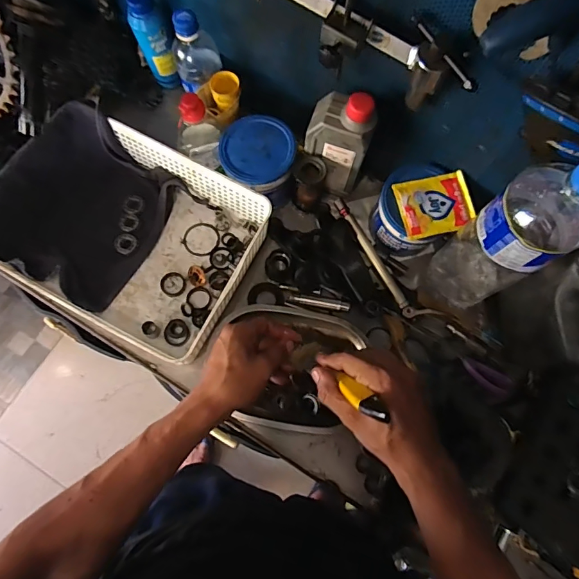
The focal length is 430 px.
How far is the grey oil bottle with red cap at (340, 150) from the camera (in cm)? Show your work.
Edge pixels: (365, 92), (328, 191)
Real size: about 14.3 cm
Apparent size = sqrt((365 - 328)^2 + (191 - 92)^2) = 106 px
Depth = focal length * real size / apparent size = 430 * 14.3 / 106 = 58.0 cm
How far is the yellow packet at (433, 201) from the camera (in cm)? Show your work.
Edge pixels: (399, 214), (470, 196)
Real size: about 9.7 cm
Apparent size = sqrt((470 - 399)^2 + (214 - 196)^2) = 73 px
Depth = focal length * real size / apparent size = 430 * 9.7 / 73 = 57.1 cm
